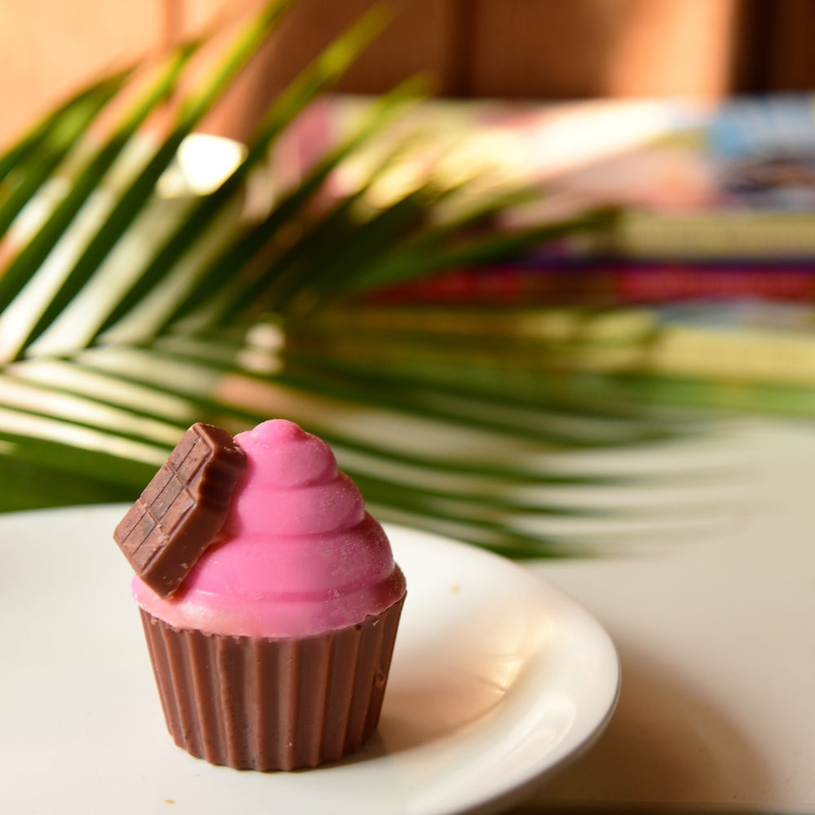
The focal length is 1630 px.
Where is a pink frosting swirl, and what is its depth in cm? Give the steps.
Location: (287, 548)
Edge pixels: (177, 627), (355, 487)
Apparent size = sqrt((355 - 177)**2 + (627 - 487)**2) = 226 px
True size ~ 3.7 cm
Distance from the camera = focal length * true size / apparent size = 1630 * 3.7 / 226 = 26.7 cm
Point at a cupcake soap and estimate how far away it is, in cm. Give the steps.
Location: (263, 597)
Edge pixels: (226, 433), (297, 766)
Apparent size = sqrt((297 - 226)**2 + (766 - 433)**2) = 340 px
True size ~ 5.6 cm
Distance from the camera = focal length * true size / apparent size = 1630 * 5.6 / 340 = 26.8 cm
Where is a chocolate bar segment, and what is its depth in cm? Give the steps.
Location: (182, 507)
Edge pixels: (143, 579), (224, 430)
Apparent size = sqrt((224 - 143)**2 + (579 - 430)**2) = 170 px
True size ~ 2.8 cm
Distance from the camera = focal length * true size / apparent size = 1630 * 2.8 / 170 = 26.8 cm
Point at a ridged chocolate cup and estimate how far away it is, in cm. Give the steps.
Location: (272, 690)
Edge pixels: (160, 695), (385, 685)
Apparent size = sqrt((385 - 160)**2 + (695 - 685)**2) = 225 px
True size ~ 3.7 cm
Distance from the camera = focal length * true size / apparent size = 1630 * 3.7 / 225 = 26.8 cm
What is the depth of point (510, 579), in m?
0.31
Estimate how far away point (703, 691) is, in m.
0.30
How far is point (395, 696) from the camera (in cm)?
29.3
